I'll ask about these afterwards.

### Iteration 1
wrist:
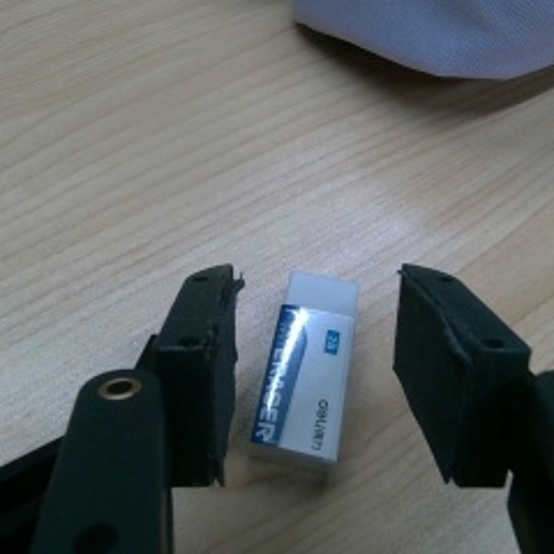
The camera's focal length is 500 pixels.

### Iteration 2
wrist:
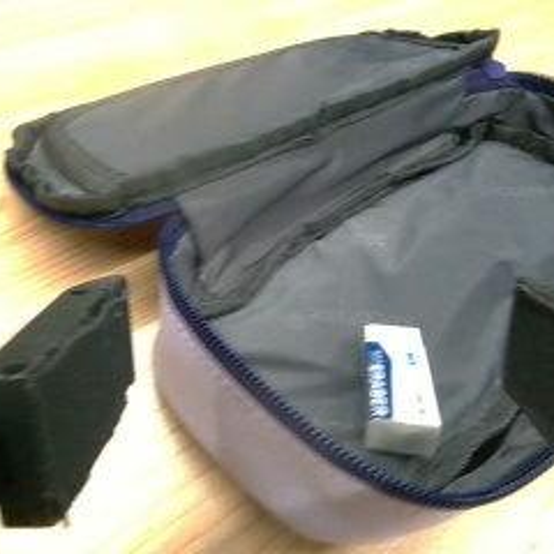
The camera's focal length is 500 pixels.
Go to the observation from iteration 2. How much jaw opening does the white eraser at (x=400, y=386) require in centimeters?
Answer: 1.7
